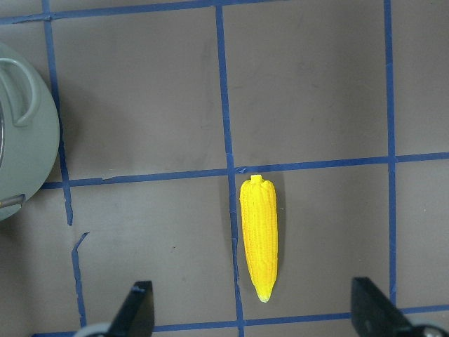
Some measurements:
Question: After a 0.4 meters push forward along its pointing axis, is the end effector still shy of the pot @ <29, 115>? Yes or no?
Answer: No.

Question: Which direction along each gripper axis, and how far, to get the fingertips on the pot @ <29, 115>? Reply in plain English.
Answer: The hand-frame displacement from the fingertips to the pot @ <29, 115> is 22.9 centimeters to the left, 9.6 centimeters up and 20.4 centimeters forward.

